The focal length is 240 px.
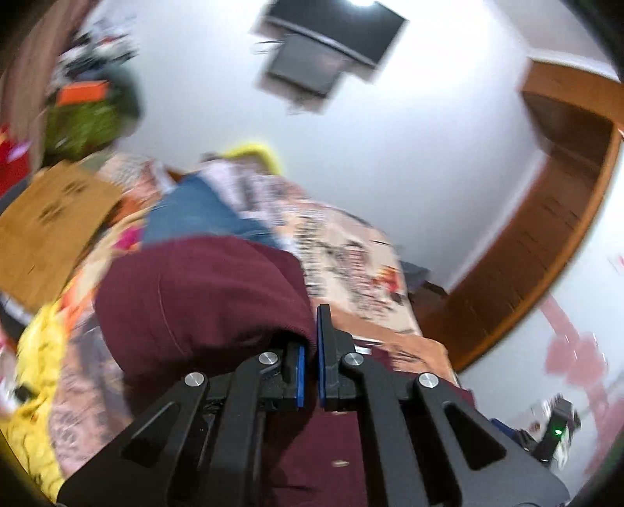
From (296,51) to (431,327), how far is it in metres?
2.048

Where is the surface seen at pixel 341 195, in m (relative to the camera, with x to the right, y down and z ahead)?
(0.195, -0.365, 1.533)

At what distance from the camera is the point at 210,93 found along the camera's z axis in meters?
1.053

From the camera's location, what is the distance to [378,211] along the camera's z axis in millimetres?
1621

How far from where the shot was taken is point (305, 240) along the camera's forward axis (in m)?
0.653

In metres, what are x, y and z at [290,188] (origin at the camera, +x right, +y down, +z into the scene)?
(-0.070, -0.209, 0.779)

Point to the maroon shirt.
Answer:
[203,296]

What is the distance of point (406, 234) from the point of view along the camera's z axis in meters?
1.758

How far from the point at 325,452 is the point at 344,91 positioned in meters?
1.474

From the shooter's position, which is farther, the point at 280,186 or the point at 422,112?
the point at 422,112

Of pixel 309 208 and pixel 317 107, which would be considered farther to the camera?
pixel 317 107

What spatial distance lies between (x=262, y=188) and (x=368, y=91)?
3.226 feet

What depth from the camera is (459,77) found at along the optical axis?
102.0cm

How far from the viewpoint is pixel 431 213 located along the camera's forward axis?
1652mm

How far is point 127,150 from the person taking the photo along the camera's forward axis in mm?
1140

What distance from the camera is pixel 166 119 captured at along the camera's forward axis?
3.573 feet

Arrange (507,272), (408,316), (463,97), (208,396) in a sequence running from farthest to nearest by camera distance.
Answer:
(507,272) → (463,97) → (408,316) → (208,396)

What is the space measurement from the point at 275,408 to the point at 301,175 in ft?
4.793
